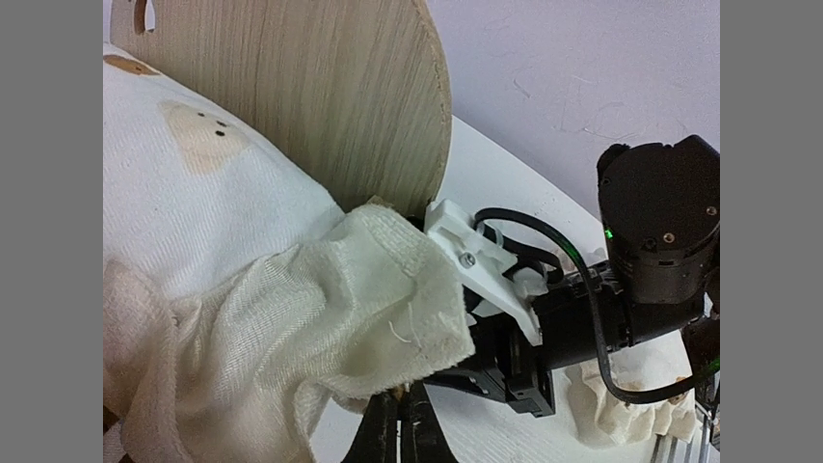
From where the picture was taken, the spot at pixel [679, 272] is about 4 inches away.
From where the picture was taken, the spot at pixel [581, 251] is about 17 inches away.
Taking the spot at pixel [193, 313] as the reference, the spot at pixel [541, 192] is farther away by 16 inches.
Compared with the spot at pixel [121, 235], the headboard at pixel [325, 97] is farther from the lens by 3 inches.
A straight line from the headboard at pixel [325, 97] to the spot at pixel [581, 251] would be 16 inches long.
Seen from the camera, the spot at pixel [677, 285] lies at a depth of 4 inches.
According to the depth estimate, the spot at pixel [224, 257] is 4 inches from the camera.
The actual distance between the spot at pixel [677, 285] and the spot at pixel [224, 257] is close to 7 inches.
